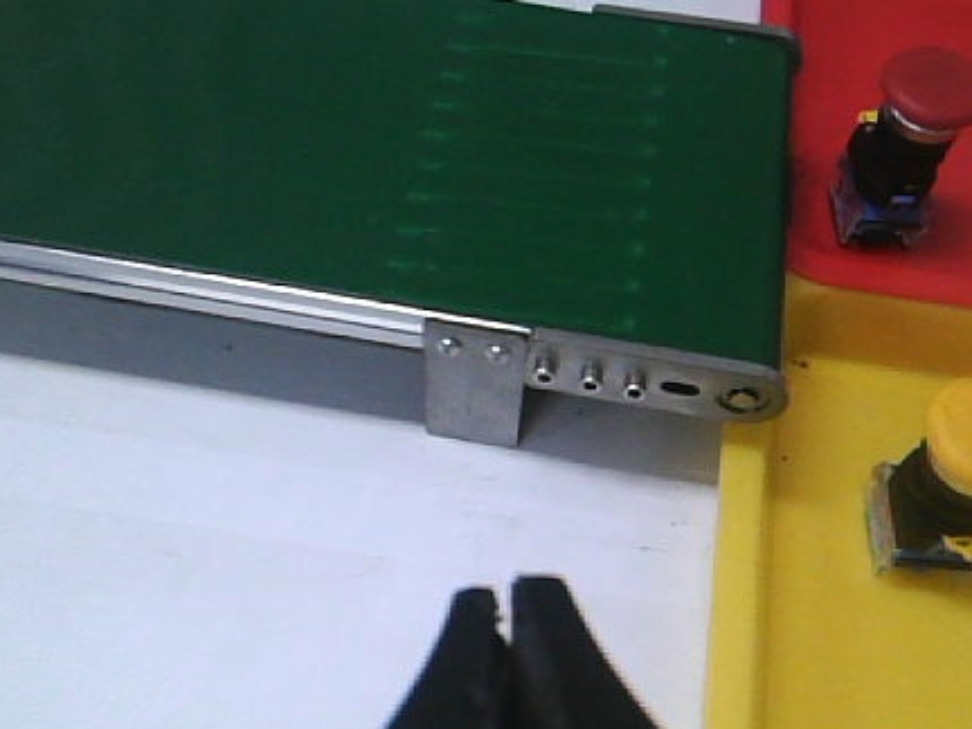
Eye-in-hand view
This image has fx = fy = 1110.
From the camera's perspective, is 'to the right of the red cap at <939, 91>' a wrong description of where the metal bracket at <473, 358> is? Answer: Yes
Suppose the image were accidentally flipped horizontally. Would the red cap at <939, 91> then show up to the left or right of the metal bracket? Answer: Left
